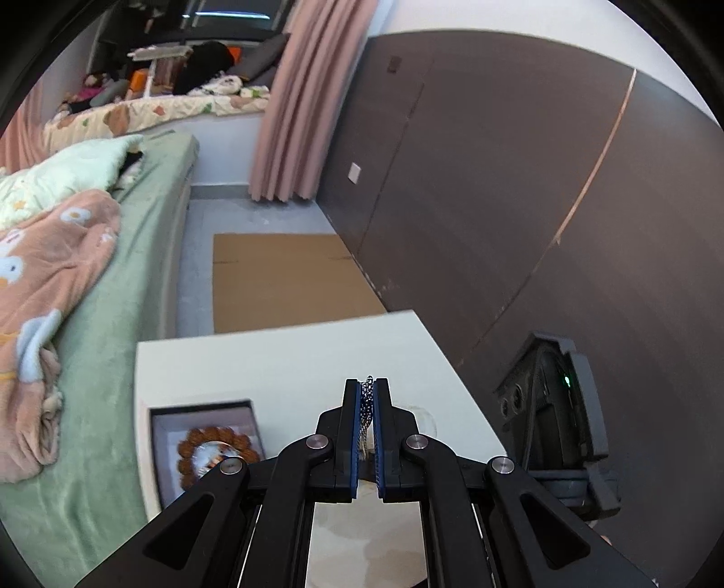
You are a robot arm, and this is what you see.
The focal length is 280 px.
(1) How far off is the white table located at (281, 362) from whoever took this picture? Measure in m. Not visible? Then just say "N/A".
Solution: 0.340 metres.
